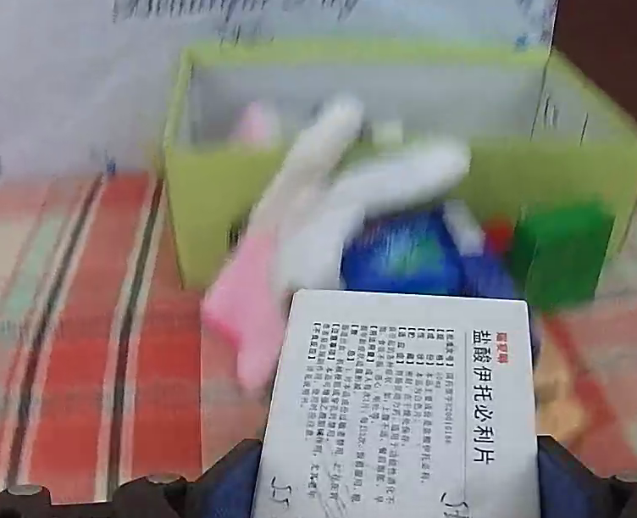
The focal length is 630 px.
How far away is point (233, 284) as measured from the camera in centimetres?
31.3

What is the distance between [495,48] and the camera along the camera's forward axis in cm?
44.5

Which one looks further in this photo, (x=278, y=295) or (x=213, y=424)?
(x=213, y=424)

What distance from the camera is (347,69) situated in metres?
0.44

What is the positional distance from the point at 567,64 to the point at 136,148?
33.2cm

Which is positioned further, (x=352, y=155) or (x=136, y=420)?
(x=352, y=155)

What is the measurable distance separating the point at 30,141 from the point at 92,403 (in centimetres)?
25.3

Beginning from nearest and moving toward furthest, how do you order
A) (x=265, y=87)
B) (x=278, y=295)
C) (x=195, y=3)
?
(x=278, y=295), (x=195, y=3), (x=265, y=87)

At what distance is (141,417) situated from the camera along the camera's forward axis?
0.28 meters

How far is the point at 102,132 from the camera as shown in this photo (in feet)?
1.49

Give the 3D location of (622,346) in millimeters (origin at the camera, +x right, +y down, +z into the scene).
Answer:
(173, 49, 329)

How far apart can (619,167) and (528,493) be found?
276mm

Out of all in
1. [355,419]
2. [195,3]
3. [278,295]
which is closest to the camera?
[355,419]

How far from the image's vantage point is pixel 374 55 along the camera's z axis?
43.8 centimetres

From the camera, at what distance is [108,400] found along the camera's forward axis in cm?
29.2

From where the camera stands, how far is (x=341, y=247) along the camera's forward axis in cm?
28.0

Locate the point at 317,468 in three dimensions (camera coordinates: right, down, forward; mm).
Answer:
(-1, 43, 126)

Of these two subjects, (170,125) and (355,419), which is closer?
(355,419)

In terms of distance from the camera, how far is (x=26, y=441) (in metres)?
0.27

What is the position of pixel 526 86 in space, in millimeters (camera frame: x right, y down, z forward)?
(159, -136, 460)

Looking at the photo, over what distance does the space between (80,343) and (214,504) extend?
0.24m

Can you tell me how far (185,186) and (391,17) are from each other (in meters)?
0.21

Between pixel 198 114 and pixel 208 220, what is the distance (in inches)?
5.91
